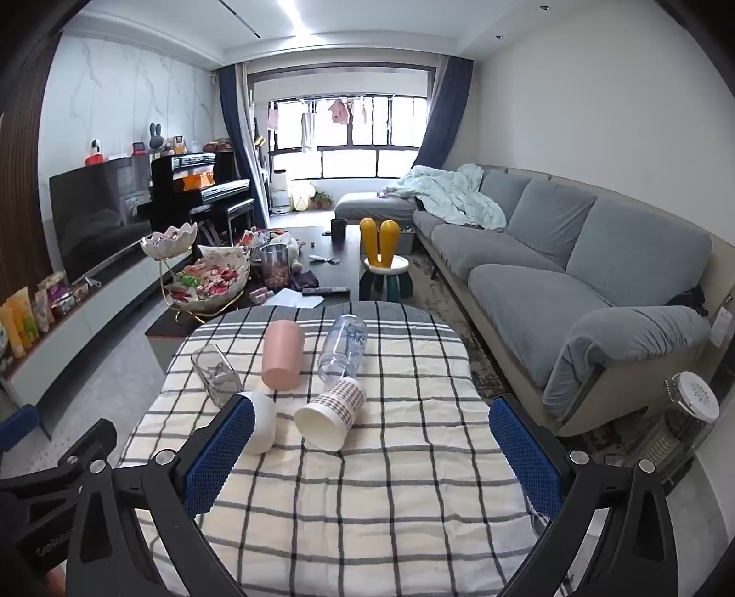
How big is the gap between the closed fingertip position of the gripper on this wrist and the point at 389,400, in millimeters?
316

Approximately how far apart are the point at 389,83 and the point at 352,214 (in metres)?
2.620

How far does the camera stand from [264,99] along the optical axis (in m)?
3.108

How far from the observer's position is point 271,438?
325mm

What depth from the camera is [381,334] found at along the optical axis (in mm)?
580

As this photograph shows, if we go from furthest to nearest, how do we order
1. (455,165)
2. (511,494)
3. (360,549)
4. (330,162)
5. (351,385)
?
1. (330,162)
2. (455,165)
3. (351,385)
4. (511,494)
5. (360,549)

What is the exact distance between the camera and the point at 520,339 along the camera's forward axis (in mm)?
803

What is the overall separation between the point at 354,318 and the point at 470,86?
144.52 inches

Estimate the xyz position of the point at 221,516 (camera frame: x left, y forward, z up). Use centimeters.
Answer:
(18.1, 24.1, -24.2)

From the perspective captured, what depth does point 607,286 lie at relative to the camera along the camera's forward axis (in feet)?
3.007

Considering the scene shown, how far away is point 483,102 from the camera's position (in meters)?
2.478

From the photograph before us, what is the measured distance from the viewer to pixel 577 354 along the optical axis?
19.91 inches

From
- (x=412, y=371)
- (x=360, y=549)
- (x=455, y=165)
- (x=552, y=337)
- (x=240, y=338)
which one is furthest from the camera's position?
(x=455, y=165)

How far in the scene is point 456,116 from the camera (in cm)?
268.6

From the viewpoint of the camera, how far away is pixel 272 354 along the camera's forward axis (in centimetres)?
43.4

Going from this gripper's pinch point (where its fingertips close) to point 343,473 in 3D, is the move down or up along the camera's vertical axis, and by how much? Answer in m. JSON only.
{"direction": "down", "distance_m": 0.162}

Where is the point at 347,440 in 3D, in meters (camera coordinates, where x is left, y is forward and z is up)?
(0.033, 0.361, -0.171)

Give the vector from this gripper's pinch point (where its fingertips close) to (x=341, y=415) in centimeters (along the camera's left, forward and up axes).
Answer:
(3.9, 20.6, -8.7)

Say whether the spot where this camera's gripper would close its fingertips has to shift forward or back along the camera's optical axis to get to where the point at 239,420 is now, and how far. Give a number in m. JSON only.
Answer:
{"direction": "back", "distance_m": 0.040}

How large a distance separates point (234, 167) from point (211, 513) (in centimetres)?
377.5

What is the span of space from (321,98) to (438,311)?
386.3 cm

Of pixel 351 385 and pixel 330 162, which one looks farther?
pixel 330 162

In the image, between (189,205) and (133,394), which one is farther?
(189,205)

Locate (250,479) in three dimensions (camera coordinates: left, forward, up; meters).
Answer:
(0.156, 0.295, -0.210)

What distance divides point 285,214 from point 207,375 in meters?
4.392

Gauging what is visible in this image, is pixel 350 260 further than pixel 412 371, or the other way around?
pixel 350 260

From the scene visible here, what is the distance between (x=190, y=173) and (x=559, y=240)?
309.9 cm
